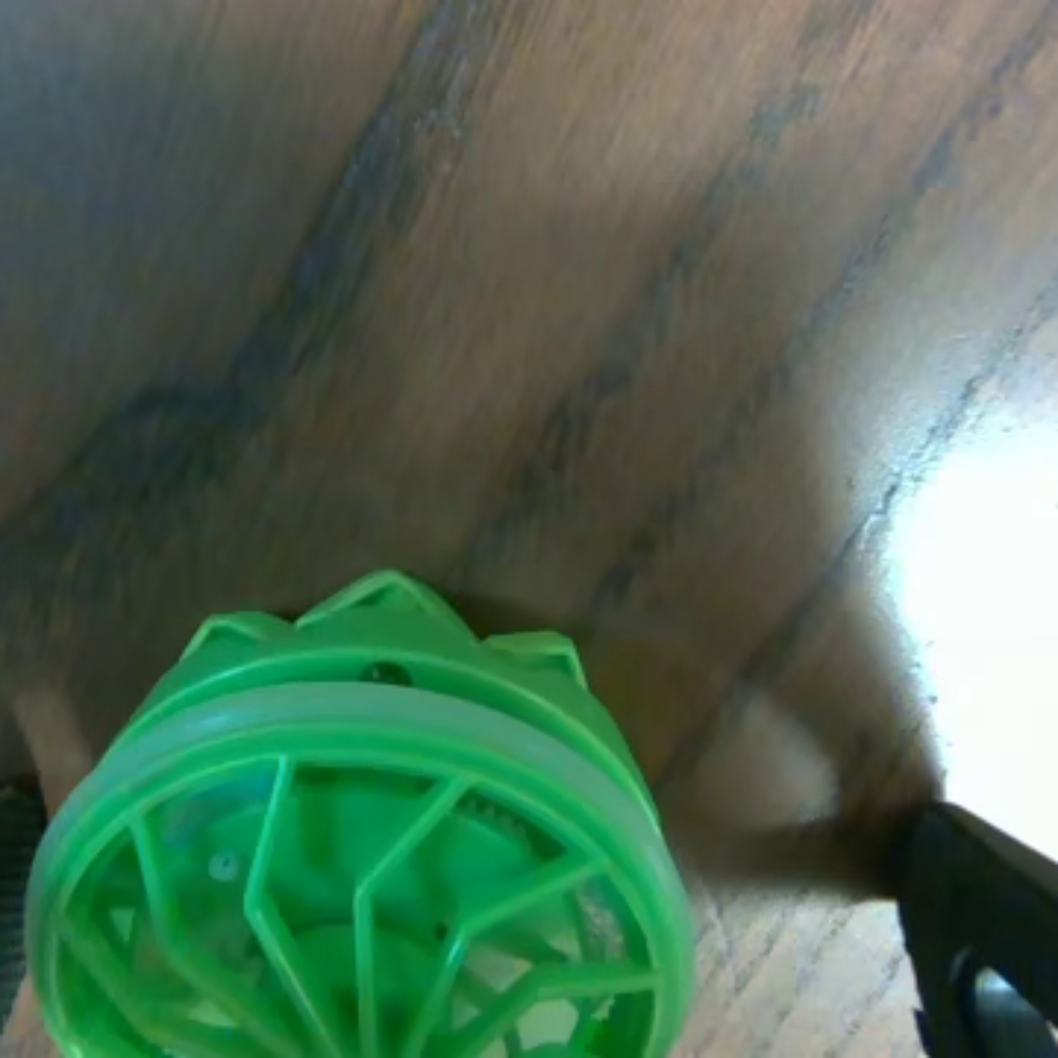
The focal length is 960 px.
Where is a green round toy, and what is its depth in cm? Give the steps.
Position in the image: (354, 871)
Endpoints: (57, 815), (653, 815)
Size in pixels = 653 - 57 = 596 px
Actual size ≈ 4.3 cm
Distance = focal length · actual size / size in pixels = 960 · 4.3 / 596 = 6.9 cm
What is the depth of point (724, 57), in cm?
6.9
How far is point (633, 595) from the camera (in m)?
0.09
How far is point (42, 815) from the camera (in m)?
0.10
